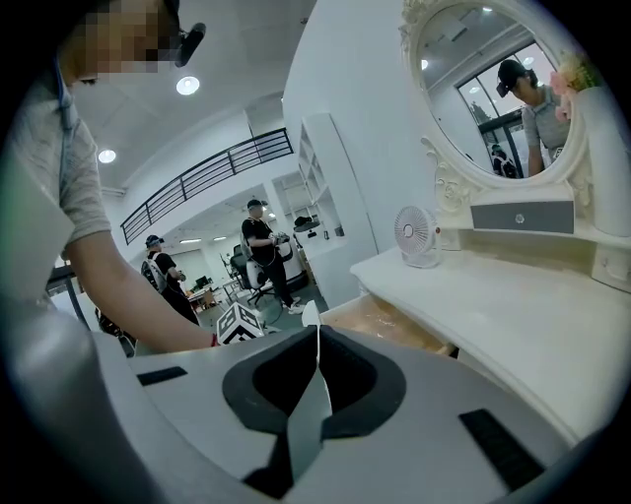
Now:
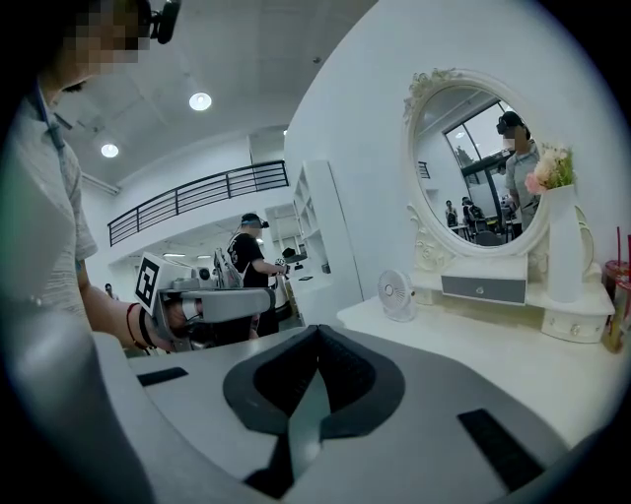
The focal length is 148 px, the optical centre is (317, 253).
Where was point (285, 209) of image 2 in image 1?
[293, 177]
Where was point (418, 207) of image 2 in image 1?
[434, 138]
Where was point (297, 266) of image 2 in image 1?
[310, 233]
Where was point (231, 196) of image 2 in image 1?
[235, 172]
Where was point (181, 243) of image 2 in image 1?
[195, 228]
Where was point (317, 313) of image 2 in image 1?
[332, 274]
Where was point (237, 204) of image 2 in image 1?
[242, 179]
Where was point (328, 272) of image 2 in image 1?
[342, 234]
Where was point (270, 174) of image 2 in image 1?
[273, 144]
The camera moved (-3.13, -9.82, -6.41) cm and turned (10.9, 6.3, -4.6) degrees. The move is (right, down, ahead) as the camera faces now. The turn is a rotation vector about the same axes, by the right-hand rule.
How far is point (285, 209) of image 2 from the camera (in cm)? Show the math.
Same point in image 1: (293, 177)
Lens distortion: small
Without the rotation = (293, 177) rotated by (-10.9, -6.3, 4.6) degrees = (283, 206)
Shift in y = 206 - 209 = -3 px, too small to triangulate
Depth by eye ≈ 367.3 cm
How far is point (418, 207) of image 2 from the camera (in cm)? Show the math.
Same point in image 1: (434, 138)
Lens distortion: too large to triangulate
Depth by eye ≈ 54.2 cm
